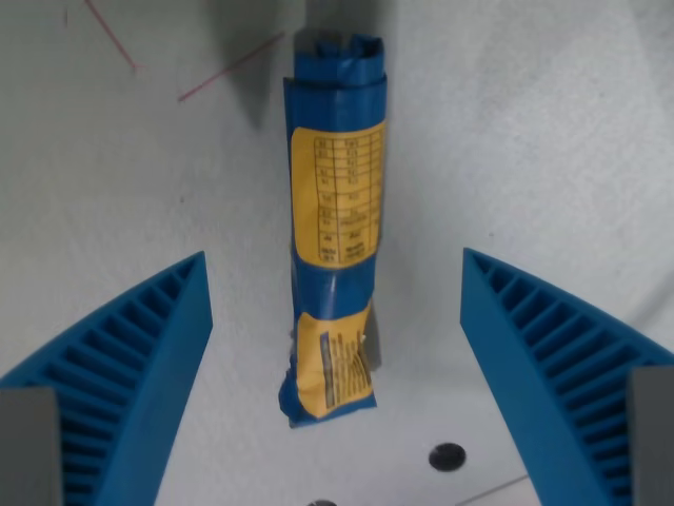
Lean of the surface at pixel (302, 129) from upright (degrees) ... 43
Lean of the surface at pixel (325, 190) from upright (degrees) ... 66
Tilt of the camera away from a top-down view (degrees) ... 26
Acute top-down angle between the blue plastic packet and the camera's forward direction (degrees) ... 2
